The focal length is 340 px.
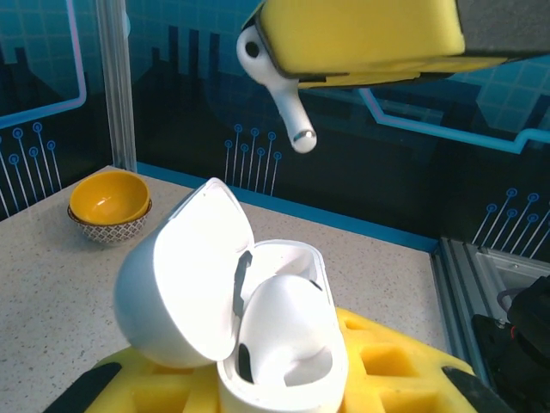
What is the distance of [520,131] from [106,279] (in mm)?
693

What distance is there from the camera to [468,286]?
21.93 inches

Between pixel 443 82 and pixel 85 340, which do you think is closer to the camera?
pixel 85 340

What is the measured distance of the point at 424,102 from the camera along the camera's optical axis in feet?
1.895

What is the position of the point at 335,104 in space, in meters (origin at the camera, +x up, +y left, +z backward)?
(0.188, -0.112, -0.619)

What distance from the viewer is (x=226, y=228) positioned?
7.7 cm

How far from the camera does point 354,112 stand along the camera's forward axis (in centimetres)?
61.7

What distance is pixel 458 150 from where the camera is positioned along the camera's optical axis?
1.959ft

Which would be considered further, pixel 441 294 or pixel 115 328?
pixel 441 294

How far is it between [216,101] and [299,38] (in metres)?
0.646

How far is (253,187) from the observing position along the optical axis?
0.751 m

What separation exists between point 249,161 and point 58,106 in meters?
0.370

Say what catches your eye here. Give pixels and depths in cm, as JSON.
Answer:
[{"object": "open case", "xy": [258, 331], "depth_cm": 5.4}, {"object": "bud", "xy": [277, 79], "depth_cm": 7.9}]

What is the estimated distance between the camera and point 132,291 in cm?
4.7

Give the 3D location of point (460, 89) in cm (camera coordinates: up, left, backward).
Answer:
(19.4, -31.0, -55.4)

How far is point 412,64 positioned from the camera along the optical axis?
2.95 inches

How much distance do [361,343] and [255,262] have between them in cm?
2.9

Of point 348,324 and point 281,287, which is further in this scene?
point 348,324
